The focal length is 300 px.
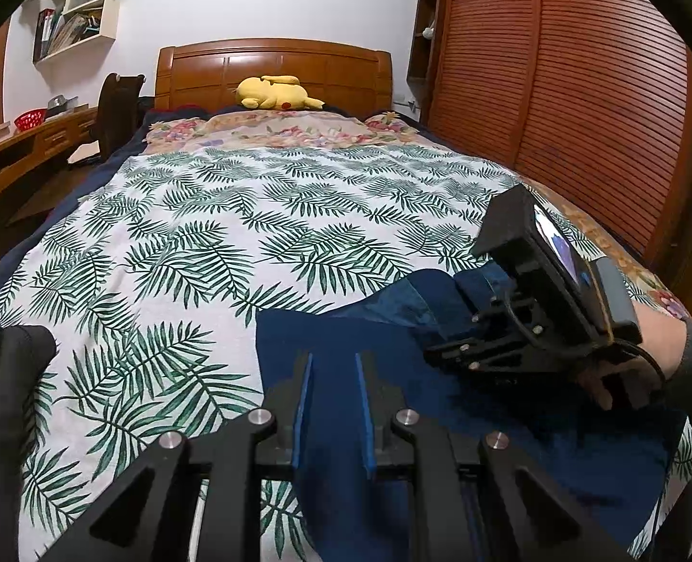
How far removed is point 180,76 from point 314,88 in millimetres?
794

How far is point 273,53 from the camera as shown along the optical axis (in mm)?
1302

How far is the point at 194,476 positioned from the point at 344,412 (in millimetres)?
149

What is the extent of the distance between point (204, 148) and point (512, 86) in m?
1.218

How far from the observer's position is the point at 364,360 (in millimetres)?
113

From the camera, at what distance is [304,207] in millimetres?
501

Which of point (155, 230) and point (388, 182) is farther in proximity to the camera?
point (388, 182)

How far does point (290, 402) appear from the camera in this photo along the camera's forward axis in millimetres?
88

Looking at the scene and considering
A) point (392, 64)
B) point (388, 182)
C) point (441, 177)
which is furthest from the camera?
point (392, 64)

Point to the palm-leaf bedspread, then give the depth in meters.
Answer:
(242, 234), 0.403 meters

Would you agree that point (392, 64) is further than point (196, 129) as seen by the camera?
Yes

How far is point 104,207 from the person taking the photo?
1.428ft

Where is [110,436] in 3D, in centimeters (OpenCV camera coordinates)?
(-17.8, 11.8, 14.7)

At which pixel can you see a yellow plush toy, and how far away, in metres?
(274,93), 1.263 metres

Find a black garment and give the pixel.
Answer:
(2, 372)

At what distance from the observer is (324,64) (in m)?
1.420

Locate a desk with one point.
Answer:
(13, 147)

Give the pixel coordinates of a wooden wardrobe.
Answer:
[578,109]

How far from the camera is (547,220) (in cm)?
15.5

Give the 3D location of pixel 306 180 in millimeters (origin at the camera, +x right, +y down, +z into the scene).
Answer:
(-87, -222, 622)

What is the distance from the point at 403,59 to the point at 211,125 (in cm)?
138.2

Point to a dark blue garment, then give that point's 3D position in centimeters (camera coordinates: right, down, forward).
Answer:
(469,410), at (9.9, 10.2, 20.5)

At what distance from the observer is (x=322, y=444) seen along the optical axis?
0.582 feet
